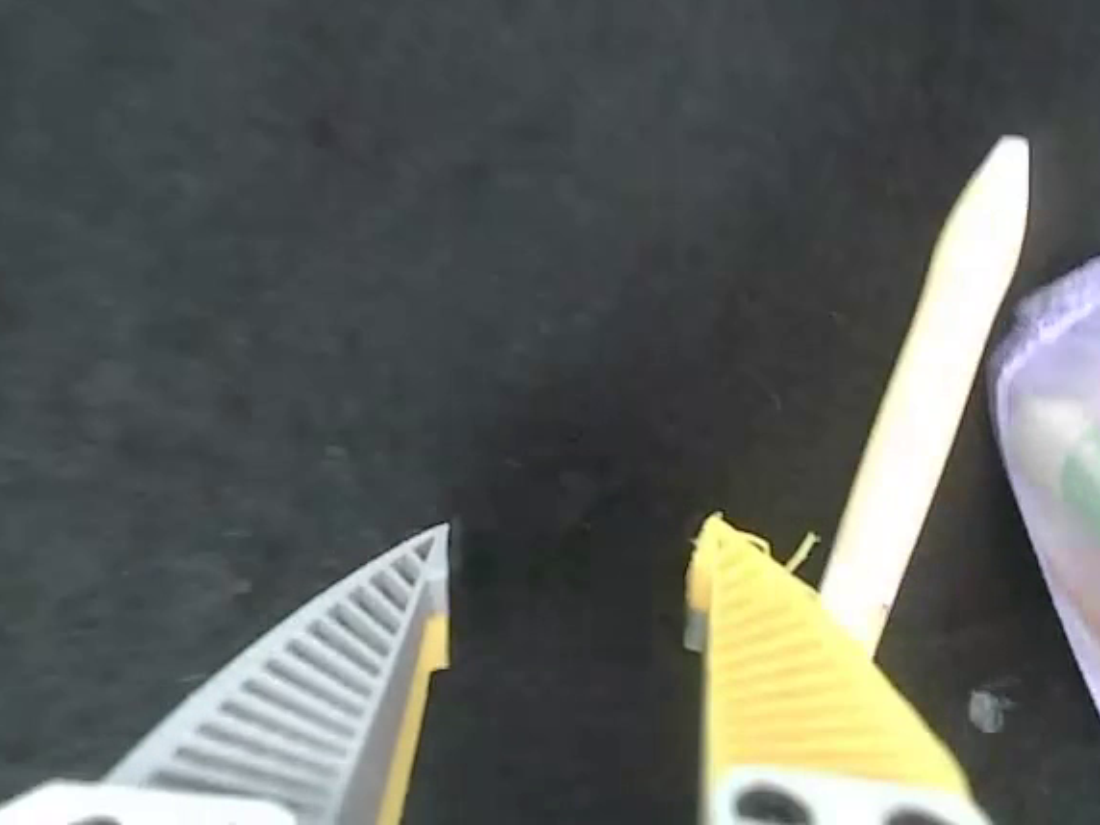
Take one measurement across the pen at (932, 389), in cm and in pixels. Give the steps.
True size ≈ 1.3 cm
Edges: (894, 376), (966, 402)
Apparent size = √((966 - 894)² + (402 - 376)²) = 77 px
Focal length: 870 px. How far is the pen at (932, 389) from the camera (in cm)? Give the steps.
Depth = focal length · true size / apparent size = 870 · 1.3 / 77 = 14.7 cm
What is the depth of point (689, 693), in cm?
16.5
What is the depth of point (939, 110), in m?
0.146
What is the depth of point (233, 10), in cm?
12.6
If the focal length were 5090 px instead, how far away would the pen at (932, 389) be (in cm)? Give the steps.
Depth = focal length · true size / apparent size = 5090 · 1.3 / 77 = 85.9 cm
